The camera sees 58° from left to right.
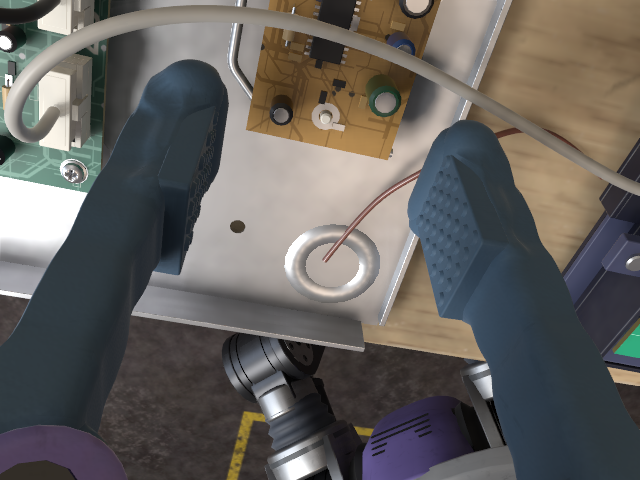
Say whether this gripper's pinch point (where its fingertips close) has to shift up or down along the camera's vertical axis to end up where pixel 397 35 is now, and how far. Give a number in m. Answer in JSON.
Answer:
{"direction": "up", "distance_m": 0.029}

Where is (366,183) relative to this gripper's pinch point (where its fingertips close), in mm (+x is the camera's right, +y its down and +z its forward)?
(13, 3, 42)

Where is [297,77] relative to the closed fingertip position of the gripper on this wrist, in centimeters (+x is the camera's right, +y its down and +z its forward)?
(-0.7, -2.1, 1.4)

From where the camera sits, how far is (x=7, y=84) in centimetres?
14.5

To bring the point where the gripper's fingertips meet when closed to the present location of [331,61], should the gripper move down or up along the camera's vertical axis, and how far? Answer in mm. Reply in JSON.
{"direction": "up", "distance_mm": 24}

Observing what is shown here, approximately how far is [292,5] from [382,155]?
0.046 m

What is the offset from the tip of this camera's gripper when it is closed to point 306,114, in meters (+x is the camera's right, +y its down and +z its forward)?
(-0.005, -0.013, 0.019)

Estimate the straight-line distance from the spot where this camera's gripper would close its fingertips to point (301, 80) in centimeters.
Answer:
2.6

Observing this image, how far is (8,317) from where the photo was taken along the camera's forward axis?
4.407ft

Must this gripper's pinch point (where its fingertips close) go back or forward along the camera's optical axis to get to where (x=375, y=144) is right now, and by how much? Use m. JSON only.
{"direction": "forward", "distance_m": 0.025}

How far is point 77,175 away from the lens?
0.518ft

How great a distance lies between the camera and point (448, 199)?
0.396 feet

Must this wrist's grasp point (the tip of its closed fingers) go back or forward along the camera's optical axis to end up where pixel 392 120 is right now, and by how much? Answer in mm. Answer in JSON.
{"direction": "forward", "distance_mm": 21}

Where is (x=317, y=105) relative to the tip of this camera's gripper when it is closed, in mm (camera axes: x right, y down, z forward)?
(-2, -15, 18)

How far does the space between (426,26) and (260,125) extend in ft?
0.161

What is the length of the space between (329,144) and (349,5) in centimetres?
3.7

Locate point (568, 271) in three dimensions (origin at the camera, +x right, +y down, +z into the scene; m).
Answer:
(0.084, 0.011, 0.195)

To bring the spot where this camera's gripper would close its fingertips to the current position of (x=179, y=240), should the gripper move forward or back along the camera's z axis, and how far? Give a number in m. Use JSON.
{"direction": "back", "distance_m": 0.031}

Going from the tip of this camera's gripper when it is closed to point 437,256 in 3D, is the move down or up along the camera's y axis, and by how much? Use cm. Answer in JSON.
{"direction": "down", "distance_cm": 2.4}

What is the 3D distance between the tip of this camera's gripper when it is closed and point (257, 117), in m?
0.029
